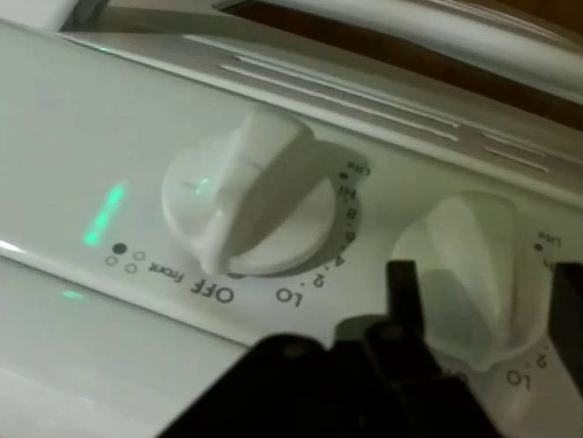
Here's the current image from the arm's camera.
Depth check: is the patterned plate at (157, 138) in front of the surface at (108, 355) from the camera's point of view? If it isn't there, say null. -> null
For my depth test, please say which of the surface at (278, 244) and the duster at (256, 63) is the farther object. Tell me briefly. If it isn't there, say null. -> null
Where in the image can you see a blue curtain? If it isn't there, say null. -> null
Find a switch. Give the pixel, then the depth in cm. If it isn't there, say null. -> (470, 268), 17.3 cm
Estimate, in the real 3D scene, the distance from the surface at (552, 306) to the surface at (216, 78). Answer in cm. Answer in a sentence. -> The direct distance between the surface at (552, 306) and the surface at (216, 78) works out to 16.6 cm.
